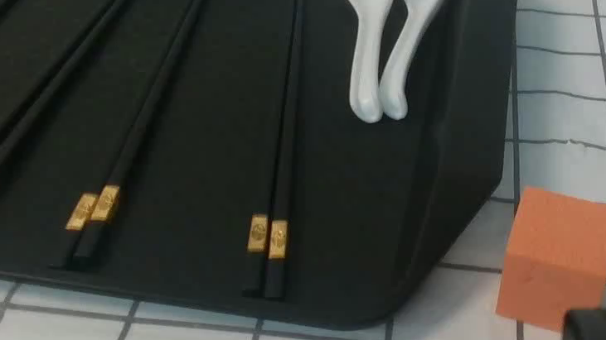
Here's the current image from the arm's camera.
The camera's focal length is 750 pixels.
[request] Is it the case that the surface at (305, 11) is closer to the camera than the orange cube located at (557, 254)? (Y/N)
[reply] N.
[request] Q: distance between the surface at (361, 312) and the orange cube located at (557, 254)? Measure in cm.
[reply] 7.5
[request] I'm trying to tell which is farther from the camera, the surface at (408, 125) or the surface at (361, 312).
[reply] surface at (408, 125)
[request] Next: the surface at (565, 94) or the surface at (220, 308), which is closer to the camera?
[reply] surface at (220, 308)
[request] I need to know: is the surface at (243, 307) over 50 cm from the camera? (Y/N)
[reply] N.
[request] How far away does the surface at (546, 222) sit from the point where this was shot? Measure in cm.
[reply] 27.3
